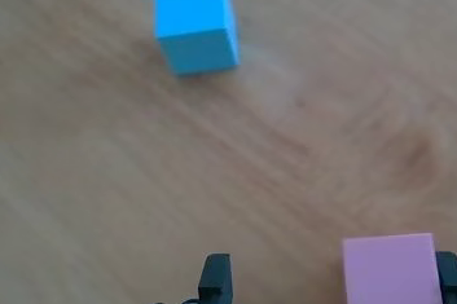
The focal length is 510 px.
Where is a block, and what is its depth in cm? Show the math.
Position in the image: (392, 289)
Edges: (345, 288), (438, 281)
Size in the image = sqrt((438 - 345)^2 + (288 - 281)^2) = 93 px
True size ≈ 3.0 cm
Distance from the camera = focal length * true size / size in the image = 510 * 3.0 / 93 = 16.5 cm
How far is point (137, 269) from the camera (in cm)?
19.6
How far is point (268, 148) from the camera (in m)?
0.216
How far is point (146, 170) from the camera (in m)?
0.214
